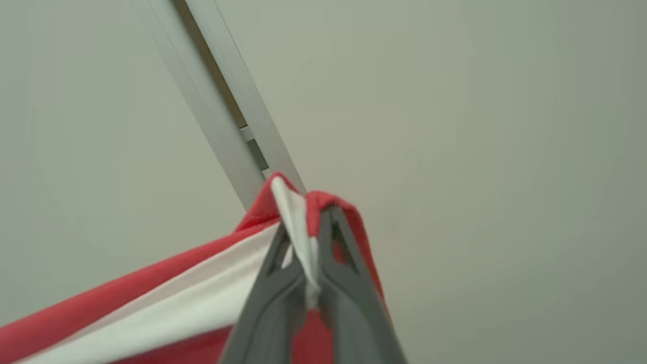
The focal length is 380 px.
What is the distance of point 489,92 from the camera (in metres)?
0.40

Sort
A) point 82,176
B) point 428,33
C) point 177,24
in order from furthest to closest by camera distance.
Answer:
point 82,176 > point 177,24 > point 428,33

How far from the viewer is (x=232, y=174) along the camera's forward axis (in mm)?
471

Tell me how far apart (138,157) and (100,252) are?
0.17 m

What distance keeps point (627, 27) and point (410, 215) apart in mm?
270

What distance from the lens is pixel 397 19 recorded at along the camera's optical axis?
0.39 meters

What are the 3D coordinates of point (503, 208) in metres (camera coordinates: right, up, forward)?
(0.197, -0.029, 0.434)

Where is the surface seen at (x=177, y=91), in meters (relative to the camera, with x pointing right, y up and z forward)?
(-0.174, 0.109, 0.450)

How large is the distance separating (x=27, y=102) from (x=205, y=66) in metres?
0.26

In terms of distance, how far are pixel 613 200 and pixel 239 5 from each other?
1.466 feet

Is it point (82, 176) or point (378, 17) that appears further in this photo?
point (82, 176)

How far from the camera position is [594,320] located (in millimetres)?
453

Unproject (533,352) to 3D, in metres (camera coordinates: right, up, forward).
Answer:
(0.255, -0.208, 0.476)

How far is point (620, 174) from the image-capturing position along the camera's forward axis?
40.6cm

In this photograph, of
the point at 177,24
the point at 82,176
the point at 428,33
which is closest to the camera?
the point at 428,33

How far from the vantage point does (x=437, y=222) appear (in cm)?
44.9

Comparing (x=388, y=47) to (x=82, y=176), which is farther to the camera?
(x=82, y=176)

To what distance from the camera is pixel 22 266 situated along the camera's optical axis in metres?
0.57

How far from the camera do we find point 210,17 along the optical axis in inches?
16.52

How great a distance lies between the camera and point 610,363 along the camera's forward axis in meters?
0.47

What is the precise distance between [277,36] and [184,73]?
4.76 inches

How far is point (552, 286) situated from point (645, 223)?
11.3cm

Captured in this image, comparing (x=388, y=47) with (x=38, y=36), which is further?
(x=38, y=36)
